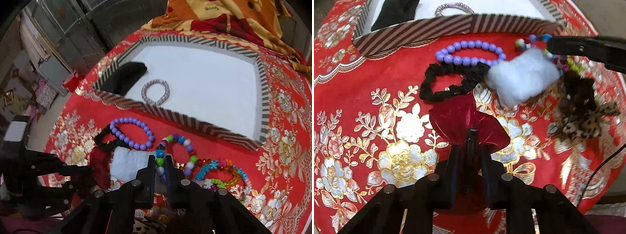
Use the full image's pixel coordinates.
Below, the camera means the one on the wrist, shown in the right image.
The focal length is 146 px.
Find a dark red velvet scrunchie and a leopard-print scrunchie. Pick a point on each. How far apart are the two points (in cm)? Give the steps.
Dark red velvet scrunchie: pixel (466, 122), depth ≈ 12.7 cm
Leopard-print scrunchie: pixel (589, 126), depth ≈ 12.2 cm
Gap across the image ≈ 13.9 cm
Depth gap = 12.7 - 12.2 = 0.5 cm
Distance = sqrt(gap across the image^2 + depth gap^2) = sqrt(13.9^2 + 0.5^2) = 13.9 cm
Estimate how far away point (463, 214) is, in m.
0.119
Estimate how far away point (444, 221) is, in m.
0.114
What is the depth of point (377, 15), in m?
0.165
